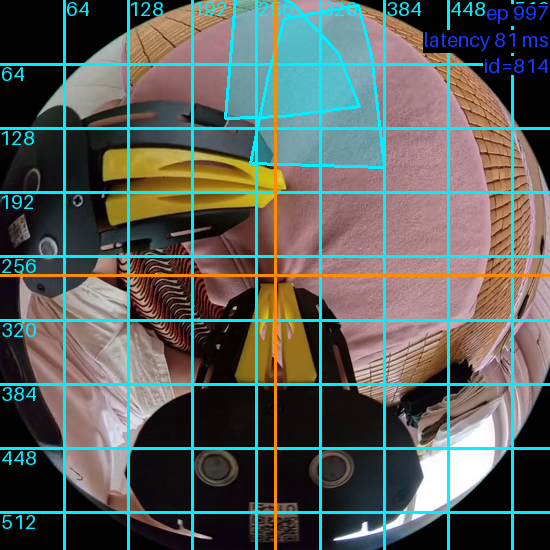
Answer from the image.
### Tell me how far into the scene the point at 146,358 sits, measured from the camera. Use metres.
approximately 0.226 metres

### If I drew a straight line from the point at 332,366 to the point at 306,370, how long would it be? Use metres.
approximately 0.012 metres

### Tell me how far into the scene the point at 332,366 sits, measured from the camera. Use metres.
approximately 0.062 metres

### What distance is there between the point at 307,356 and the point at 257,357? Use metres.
approximately 0.022 metres

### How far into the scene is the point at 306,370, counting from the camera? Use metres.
approximately 0.061 metres

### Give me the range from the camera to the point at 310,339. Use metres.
approximately 0.075 metres

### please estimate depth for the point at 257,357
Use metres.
approximately 0.067 metres

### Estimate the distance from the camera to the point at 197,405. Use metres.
approximately 0.042 metres

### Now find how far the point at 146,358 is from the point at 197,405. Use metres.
approximately 0.303 metres

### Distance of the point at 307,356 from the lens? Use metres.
approximately 0.067 metres

